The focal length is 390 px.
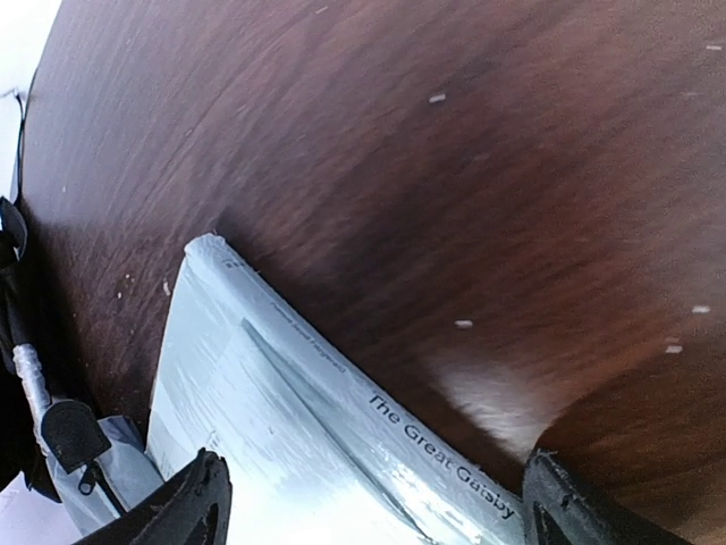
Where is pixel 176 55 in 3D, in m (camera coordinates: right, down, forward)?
(-0.093, -0.104, 0.151)

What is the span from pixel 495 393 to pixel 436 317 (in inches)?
1.04

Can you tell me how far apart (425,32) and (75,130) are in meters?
0.299

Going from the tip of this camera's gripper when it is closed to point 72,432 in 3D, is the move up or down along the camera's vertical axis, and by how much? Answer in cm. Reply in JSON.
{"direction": "down", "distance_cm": 2.7}

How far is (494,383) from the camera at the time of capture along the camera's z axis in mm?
96

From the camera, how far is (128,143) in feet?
0.596

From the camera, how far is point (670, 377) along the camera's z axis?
0.071m

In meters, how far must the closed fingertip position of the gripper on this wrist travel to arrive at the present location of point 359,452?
0.012

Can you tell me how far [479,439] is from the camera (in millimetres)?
100

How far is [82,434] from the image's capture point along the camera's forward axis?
0.145m

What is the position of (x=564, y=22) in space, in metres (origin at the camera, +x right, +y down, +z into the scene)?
(0.048, -0.061, 0.073)

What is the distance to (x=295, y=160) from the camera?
12.0 centimetres

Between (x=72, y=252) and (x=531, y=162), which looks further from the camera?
(x=72, y=252)

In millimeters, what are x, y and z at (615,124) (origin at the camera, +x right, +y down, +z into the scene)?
(57, -33, 72)

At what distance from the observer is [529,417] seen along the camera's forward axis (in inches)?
3.61

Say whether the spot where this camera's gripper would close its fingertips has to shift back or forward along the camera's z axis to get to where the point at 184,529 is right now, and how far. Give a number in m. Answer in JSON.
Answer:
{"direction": "back", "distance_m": 0.025}

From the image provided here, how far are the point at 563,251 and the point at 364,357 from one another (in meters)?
0.065

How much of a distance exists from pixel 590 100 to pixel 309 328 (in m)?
0.103

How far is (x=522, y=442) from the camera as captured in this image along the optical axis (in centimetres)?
9.3

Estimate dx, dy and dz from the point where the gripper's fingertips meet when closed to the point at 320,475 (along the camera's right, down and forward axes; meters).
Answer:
(-0.017, 0.011, 0.018)

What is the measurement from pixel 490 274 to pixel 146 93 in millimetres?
192

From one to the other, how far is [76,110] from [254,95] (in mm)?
238

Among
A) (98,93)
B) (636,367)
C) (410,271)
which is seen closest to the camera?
(636,367)

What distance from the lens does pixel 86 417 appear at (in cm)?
14.9

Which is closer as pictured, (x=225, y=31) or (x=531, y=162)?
(x=531, y=162)

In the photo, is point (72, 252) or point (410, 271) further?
point (72, 252)

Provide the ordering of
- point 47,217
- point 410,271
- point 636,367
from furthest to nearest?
point 47,217, point 410,271, point 636,367
